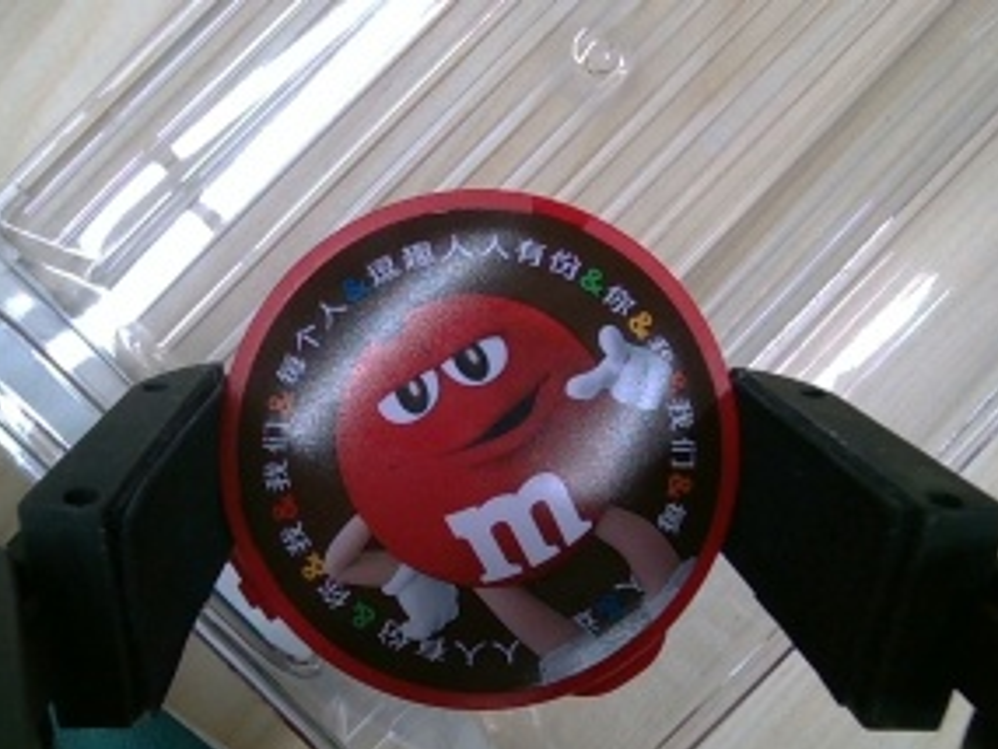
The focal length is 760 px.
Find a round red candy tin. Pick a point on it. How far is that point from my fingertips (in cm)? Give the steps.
Where the fingertips would meet: pixel (488, 470), depth ≈ 11.4 cm
Round red candy tin: pixel (481, 428), depth ≈ 9.0 cm
Ahead = object depth - fingertip depth = 9.0 - 11.4 = -2.4 cm
Right of the fingertips ≈ -0.3 cm
Down from the fingertips ≈ -0.6 cm
Total distance = √(ahead² + right² + down²) = √((-2.4)² + (-0.3)² + (-0.6)²) = 2.5 cm
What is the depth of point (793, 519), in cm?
8.8
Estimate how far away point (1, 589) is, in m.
0.067
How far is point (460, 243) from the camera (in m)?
0.092
